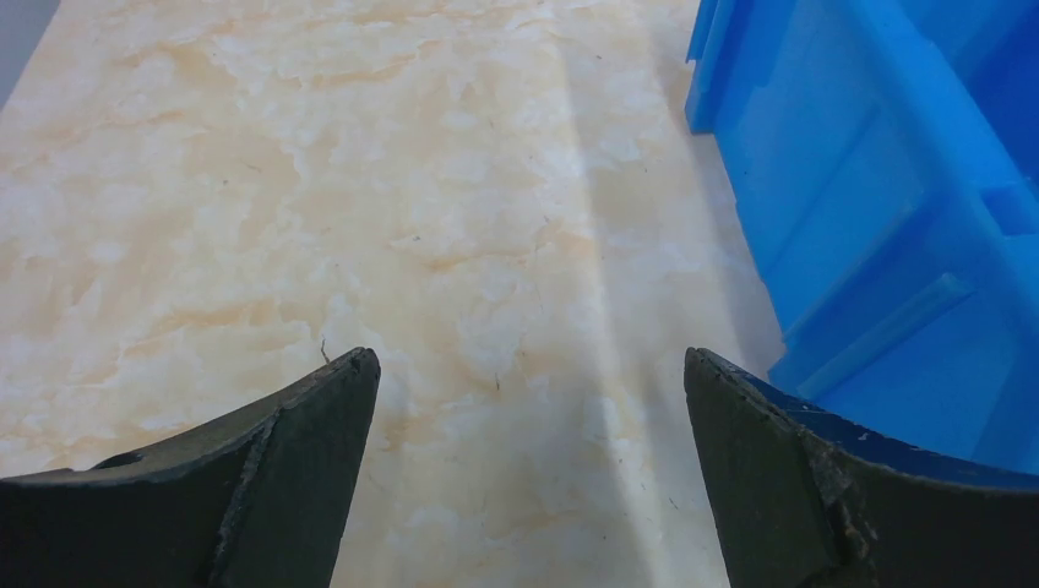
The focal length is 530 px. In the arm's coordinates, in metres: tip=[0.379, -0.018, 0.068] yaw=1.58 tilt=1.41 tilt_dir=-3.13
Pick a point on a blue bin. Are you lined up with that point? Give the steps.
Blue bin: at (864, 98)
Spot straight below the gripper: (538, 421)
Gap right in the picture ≈ 0.089 m
Gap up in the picture ≈ 0.051 m
Picture right, in the arm's axes = (cos(yaw), sin(yaw)) = (cos(1.58), sin(1.58)) = (-0.009, 1.000)
Picture up, in the arm's axes = (-sin(yaw), cos(yaw)) = (-1.000, -0.009)
Move = gap right * picture right + gap up * picture up = 0.089 * (-0.009, 1.000) + 0.051 * (-1.000, -0.009) = (-0.052, 0.089) m
Goal = tip + move = (0.379, -0.018) + (-0.052, 0.089) = (0.327, 0.071) m
Length of the move = sqrt((-0.052)^2 + 0.089^2) = 0.103 m
Lined up (within 0.02 m)? 0.103 >= 0.02, so no
